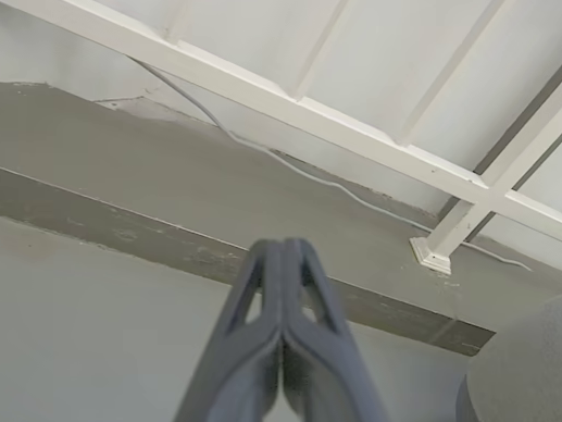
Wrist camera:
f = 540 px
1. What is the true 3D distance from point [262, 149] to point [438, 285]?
Close to 39.8 cm.
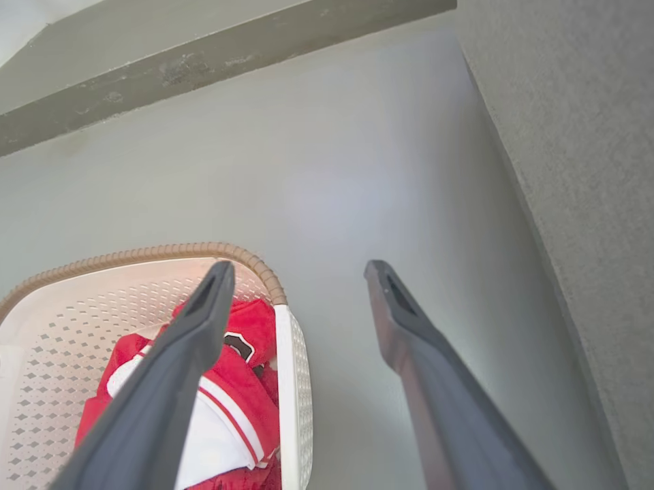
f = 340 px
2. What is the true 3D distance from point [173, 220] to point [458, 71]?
Close to 40.5 cm.
